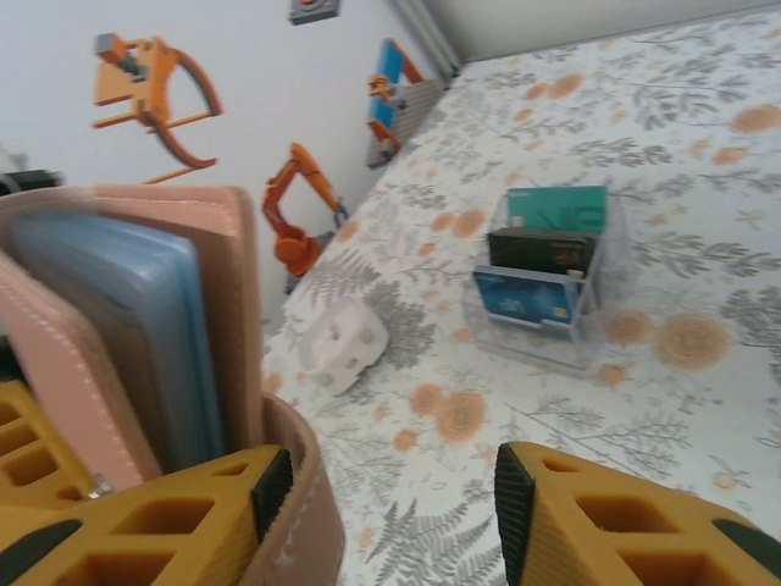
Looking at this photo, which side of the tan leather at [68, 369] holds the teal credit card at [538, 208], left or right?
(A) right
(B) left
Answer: (A) right
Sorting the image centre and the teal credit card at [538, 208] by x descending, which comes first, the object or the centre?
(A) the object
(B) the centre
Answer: (A) the object
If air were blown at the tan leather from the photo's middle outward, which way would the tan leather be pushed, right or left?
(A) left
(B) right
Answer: (A) left
